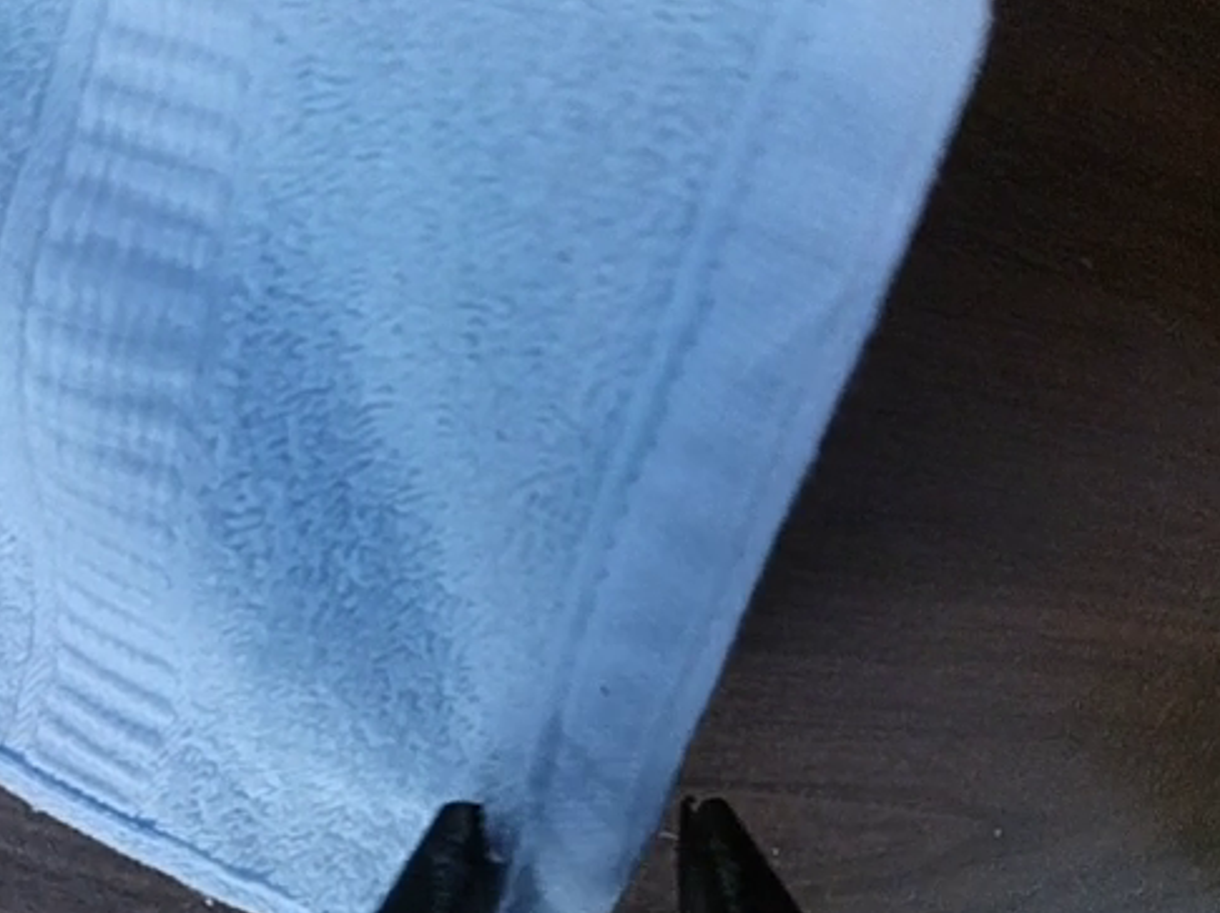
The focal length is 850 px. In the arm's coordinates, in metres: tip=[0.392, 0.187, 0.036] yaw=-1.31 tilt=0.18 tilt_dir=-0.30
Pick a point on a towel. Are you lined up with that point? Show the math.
Towel: at (335, 219)
Where the gripper would land: (579, 798)
Offset right in the picture: about -0.023 m
Offset up in the picture: about 0.071 m
Picture right, in the arm's axes = (cos(yaw), sin(yaw)) = (cos(-1.31), sin(-1.31)) = (0.258, -0.966)
Picture up, in the arm's axes = (-sin(yaw), cos(yaw)) = (0.966, 0.258)
Move = offset right * picture right + offset up * picture up = -0.023 * (0.258, -0.966) + 0.071 * (0.966, 0.258) = (0.063, 0.041) m
New position = tip + move = (0.392, 0.187) + (0.063, 0.041) = (0.455, 0.228) m
Distance to move = sqrt(0.063^2 + 0.041^2) = 0.075 m
Lined up (within 0.02 m)? 0.075 >= 0.02, so no
